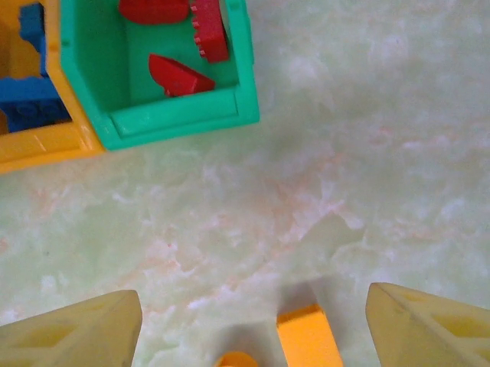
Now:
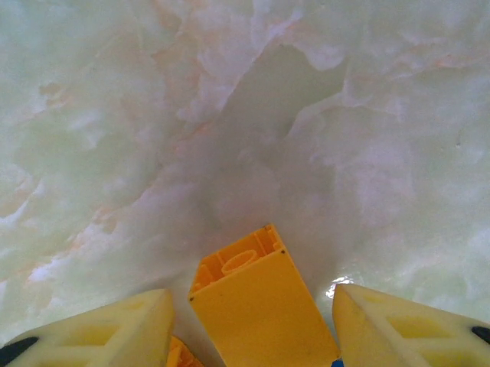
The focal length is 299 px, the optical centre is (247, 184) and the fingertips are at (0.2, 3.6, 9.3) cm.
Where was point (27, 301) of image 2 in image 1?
[183, 319]
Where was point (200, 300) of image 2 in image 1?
[281, 328]
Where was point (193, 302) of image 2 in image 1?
[278, 328]
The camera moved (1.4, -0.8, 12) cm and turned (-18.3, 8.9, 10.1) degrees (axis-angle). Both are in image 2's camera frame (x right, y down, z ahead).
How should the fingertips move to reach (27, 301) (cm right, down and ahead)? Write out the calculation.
In image 1: (183, 319)
Lens distortion: small
Corrected for the turn = (183, 319) rotated by (18.3, -8.9, -10.1) degrees = (156, 231)
Shift in x = 156 - 27 = 129 px
Pixels from centre = 156 - 247 = -91 px
Depth = (focal length * move right - pixels from centre * move ahead) / shift = (299 * 1.4 - (-91) * 12) / 129 = (418.6 - (-1092)) / 129 = 1510.6 / 129 = 11.7 cm
Right of the camera ≈ -8.7 cm
Down from the camera ≈ 4.7 cm
From the fingertips = (right, down, depth) - fingertips = (-8.7, 4.7, 11.7) - (0.2, 3.6, 9.3) = (-8.9, 1.1, 2.4) cm
Between the fingers? no
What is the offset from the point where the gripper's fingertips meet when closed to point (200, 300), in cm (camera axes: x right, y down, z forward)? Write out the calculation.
In image 1: (281, 328)
Lens distortion: small
Corrected for the turn = (281, 328) rotated by (18.3, -8.9, -10.1) degrees = (248, 219)
Shift in y = 219 - 300 = -81 px
Pixels from centre = 219 - 184 = 35 px
Depth = (focal length * move down - pixels from centre * move ahead) / shift = (299 * (-0.8) - 35 * 12) / (-81) = (-239.2 - 420) / (-81) = -659.2 / (-81) = 8.1 cm
Right of the camera = (x - centre x) * depth / focal length = (200 - 247) * 8.1 / 299 = -1.3 cm
Down from the camera = (y - centre y) * depth / focal length = (300 - 184) * 8.1 / 299 = 3.1 cm
From the fingertips = (right, down, depth) - fingertips = (-1.3, 3.1, 8.1) - (0.2, 3.6, 9.3) = (-1.5, -0.5, -1.2) cm
Between the fingers? yes
